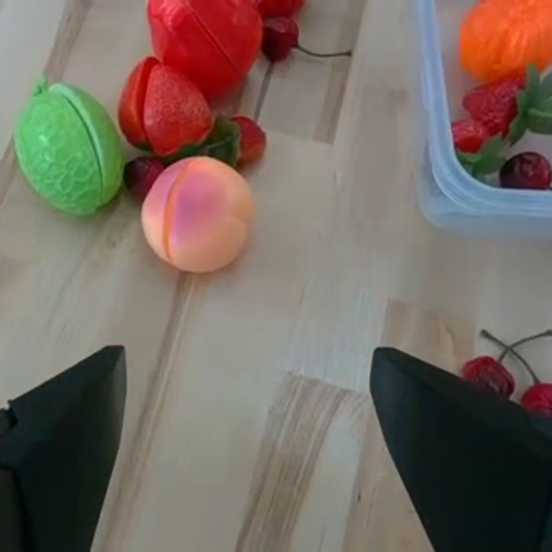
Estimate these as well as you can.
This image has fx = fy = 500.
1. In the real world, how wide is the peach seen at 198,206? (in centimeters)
4.9 cm.
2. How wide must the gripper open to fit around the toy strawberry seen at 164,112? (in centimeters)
4.7 cm.
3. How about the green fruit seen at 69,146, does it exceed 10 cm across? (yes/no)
No.
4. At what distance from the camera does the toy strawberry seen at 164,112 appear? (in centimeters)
24.2 cm.
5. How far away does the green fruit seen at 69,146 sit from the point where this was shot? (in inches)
9.1 in.
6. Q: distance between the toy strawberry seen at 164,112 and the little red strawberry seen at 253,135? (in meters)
0.049 m.
